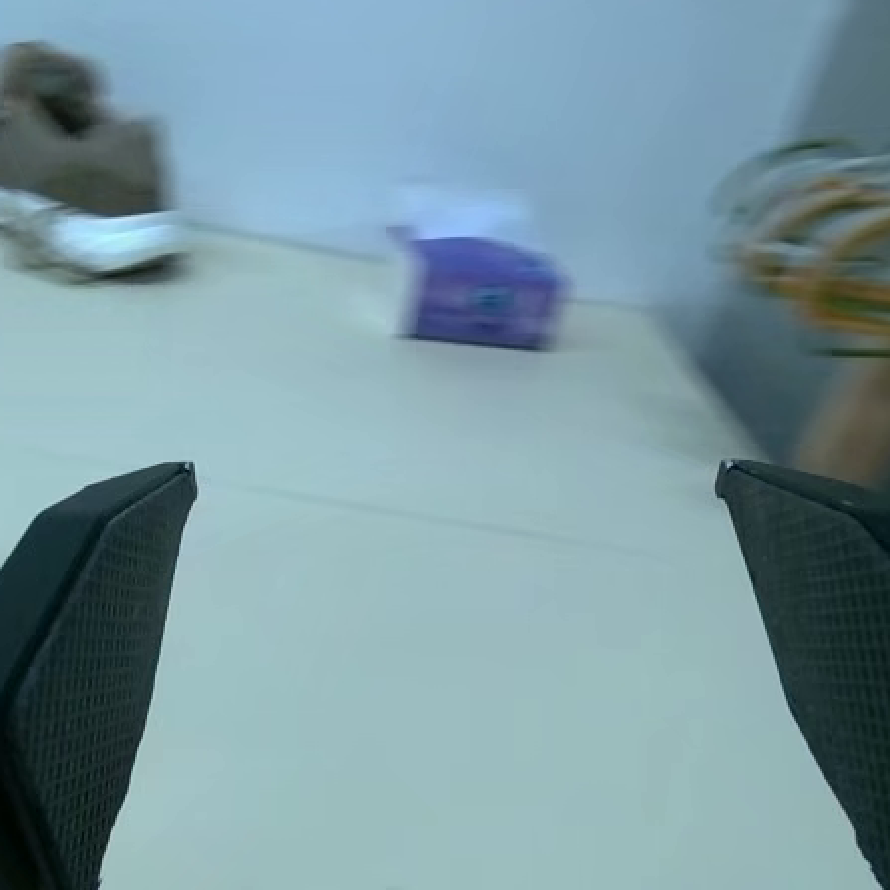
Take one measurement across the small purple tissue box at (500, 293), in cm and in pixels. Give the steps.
True size ~ 12.5 cm
Edge pixels: (408, 285), (563, 299)
Size in the image = sqrt((563 - 408)**2 + (299 - 285)**2) = 156 px
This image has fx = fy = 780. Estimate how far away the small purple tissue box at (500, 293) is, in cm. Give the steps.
Depth = focal length * true size / size in the image = 780 * 12.5 / 156 = 62.5 cm
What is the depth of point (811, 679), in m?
0.082
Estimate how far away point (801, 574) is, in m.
0.084
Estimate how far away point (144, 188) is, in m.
0.581
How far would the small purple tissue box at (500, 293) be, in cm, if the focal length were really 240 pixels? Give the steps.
Depth = focal length * true size / size in the image = 240 * 12.5 / 156 = 19.2 cm
